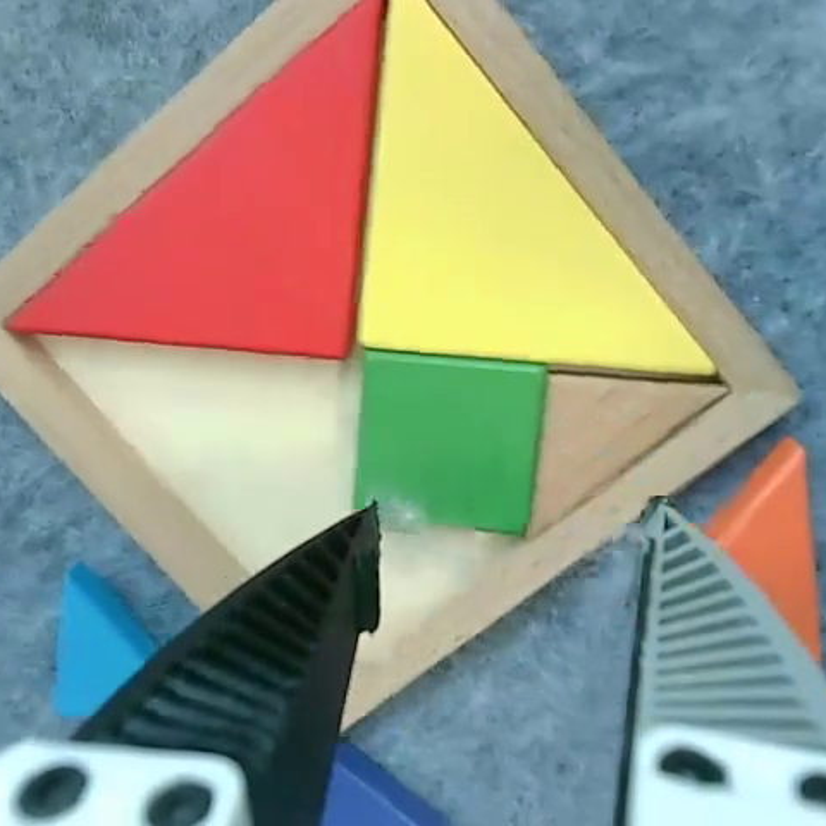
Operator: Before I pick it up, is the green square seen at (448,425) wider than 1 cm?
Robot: Yes.
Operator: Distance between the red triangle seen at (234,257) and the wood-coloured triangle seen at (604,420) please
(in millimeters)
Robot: ~76 mm
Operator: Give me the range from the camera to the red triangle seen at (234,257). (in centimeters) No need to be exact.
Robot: 15 cm from the camera.
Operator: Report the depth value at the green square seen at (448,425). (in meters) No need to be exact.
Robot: I'd estimate 0.15 m.
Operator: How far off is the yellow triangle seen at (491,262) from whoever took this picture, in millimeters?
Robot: 141 mm from the camera.
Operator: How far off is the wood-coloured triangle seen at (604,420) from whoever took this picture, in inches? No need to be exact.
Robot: It's about 6 in away.
